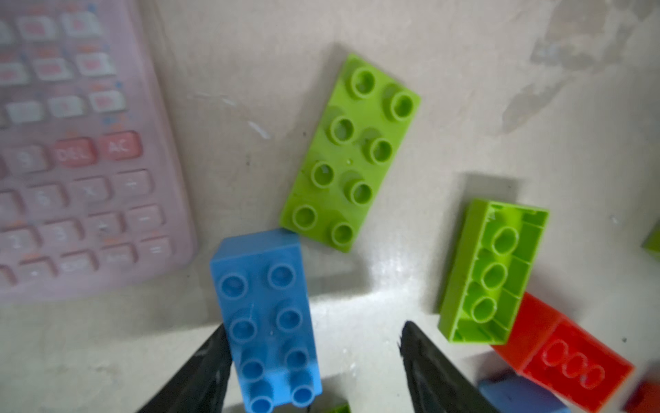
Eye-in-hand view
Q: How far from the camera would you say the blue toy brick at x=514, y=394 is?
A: approx. 12.5 cm
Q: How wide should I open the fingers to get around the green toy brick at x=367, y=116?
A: approx. 3.1 cm
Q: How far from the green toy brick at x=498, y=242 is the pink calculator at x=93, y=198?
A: approx. 16.1 cm
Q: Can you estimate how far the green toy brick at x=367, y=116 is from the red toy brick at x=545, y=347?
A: approx. 13.0 cm
